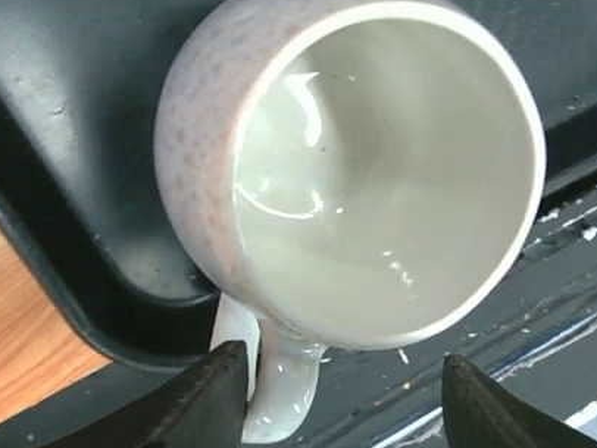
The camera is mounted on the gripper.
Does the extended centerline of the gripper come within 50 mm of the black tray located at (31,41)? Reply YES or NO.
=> NO
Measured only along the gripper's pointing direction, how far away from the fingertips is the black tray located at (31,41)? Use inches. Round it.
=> 3 in.
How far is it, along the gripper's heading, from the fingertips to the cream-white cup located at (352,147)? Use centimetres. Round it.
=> 8 cm from the fingertips.
